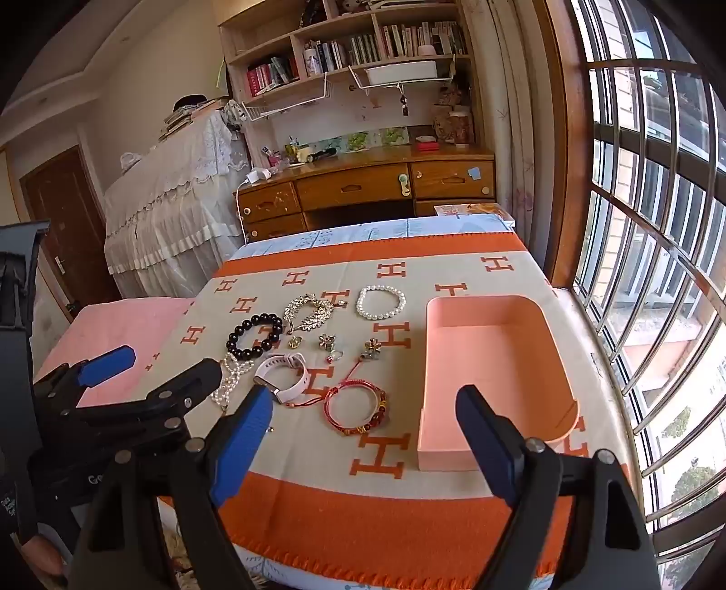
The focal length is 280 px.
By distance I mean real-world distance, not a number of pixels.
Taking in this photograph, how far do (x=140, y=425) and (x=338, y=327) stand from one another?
29.6cm

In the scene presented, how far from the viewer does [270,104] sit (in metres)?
1.221

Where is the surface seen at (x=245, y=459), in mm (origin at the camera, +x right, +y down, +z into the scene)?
(-41, 51, 81)

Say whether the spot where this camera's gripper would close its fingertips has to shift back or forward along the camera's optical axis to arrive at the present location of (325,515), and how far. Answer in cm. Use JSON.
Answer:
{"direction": "forward", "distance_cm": 5.6}

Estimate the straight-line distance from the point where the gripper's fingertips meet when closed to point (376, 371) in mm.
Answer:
173

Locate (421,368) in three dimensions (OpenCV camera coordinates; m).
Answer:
(0.062, 0.060, 0.290)

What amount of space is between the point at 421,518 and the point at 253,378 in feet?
0.833

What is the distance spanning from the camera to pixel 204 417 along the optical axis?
285 mm

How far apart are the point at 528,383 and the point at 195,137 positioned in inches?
67.77

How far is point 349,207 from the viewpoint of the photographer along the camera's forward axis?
116.0 cm

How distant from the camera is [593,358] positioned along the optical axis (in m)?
0.592

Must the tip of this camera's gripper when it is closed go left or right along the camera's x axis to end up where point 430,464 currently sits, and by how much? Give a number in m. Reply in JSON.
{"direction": "right", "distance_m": 0.051}

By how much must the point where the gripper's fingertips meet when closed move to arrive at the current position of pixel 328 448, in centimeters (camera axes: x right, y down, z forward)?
(-3.5, 9.1, 10.8)

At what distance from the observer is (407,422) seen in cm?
24.4

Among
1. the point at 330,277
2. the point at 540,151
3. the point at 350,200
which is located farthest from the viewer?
the point at 350,200

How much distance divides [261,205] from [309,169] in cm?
28.3

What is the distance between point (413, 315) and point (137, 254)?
1945 mm

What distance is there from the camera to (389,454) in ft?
0.732

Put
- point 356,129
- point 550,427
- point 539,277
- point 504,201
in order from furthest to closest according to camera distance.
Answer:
point 356,129 → point 504,201 → point 539,277 → point 550,427

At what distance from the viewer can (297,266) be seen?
1.736 feet

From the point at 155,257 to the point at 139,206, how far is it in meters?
0.412

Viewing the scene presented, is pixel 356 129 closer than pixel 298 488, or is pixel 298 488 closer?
pixel 298 488

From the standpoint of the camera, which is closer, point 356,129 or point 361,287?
point 361,287

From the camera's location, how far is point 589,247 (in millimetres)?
693

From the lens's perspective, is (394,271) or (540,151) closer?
(394,271)

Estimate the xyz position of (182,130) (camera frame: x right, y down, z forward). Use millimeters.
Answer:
(-1066, -1068, 1099)

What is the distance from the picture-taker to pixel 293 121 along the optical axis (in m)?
1.340
